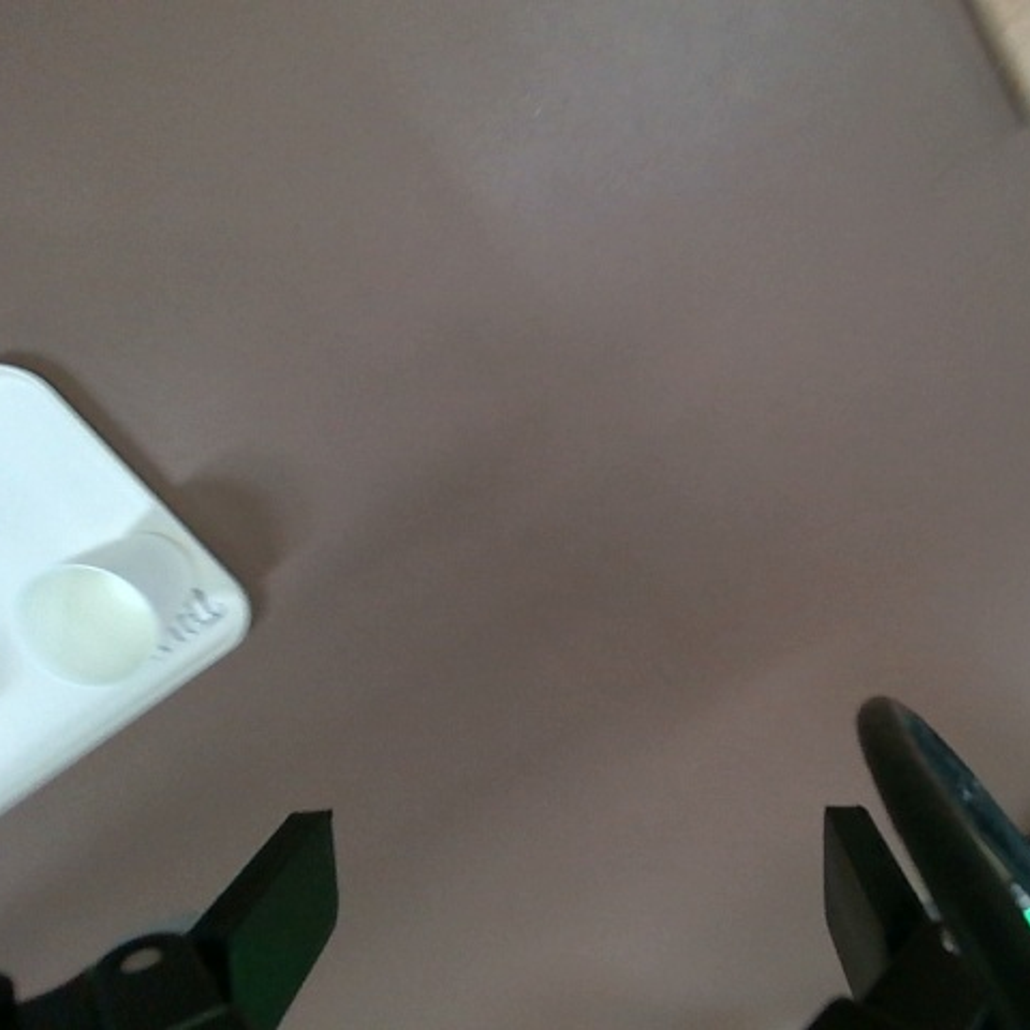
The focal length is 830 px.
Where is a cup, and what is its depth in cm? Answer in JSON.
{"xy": [93, 619], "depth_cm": 50.5}
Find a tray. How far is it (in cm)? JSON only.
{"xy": [7, 732], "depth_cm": 55.6}
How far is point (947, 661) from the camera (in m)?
0.614
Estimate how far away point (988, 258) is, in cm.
52.1
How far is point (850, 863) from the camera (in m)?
0.128
